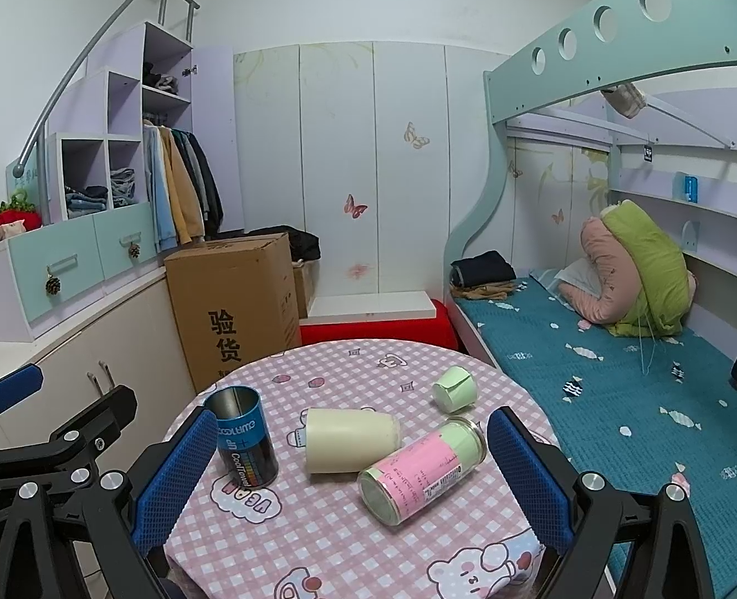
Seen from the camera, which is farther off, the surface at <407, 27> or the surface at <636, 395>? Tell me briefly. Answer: The farther one is the surface at <407, 27>.
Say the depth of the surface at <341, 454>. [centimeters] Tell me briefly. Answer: Roughly 34.0cm from the viewpoint.
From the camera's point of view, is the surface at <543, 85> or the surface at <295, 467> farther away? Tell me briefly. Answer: I think the surface at <543, 85>.
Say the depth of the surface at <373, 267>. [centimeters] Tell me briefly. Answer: Roughly 191.7cm from the viewpoint.
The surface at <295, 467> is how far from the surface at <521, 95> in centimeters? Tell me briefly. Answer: Around 159.4cm, point to point.
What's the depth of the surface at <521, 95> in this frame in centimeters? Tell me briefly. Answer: Looks like 120.4cm.
